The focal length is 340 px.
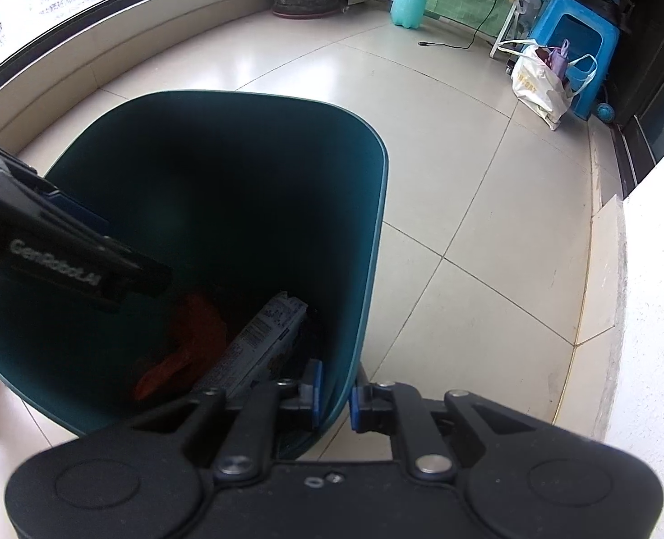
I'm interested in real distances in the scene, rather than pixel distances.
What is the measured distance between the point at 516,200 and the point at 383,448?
54.4cm

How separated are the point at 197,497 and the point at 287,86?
0.869 meters

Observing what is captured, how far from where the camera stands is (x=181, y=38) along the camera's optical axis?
2.983 ft

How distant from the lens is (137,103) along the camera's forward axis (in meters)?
0.192

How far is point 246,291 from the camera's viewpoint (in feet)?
1.279

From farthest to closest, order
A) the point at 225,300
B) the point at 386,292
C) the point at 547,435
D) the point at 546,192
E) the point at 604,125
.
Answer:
the point at 604,125 → the point at 546,192 → the point at 386,292 → the point at 225,300 → the point at 547,435

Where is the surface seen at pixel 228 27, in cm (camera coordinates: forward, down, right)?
(99.2, -93.8, -40.2)

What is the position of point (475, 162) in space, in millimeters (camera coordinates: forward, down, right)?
(655, -238, 308)

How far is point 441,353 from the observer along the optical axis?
43.3cm

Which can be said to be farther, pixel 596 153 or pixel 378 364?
pixel 596 153

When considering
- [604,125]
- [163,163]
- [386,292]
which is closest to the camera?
[163,163]

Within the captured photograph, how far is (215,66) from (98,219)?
0.823m

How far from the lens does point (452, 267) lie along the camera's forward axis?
50.5cm

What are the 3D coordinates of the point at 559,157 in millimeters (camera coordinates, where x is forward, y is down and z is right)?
(730, -319, 619)

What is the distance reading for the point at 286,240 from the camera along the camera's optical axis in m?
0.305

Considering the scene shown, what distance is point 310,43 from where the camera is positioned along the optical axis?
91.8cm

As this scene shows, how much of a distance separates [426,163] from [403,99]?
255 millimetres

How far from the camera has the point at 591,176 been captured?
2.348 feet

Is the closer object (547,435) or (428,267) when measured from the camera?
(547,435)

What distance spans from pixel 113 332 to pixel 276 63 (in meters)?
0.856

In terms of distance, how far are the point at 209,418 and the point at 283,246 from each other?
0.812ft

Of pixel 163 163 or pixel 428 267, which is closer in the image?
pixel 163 163

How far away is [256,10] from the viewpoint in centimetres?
108.9
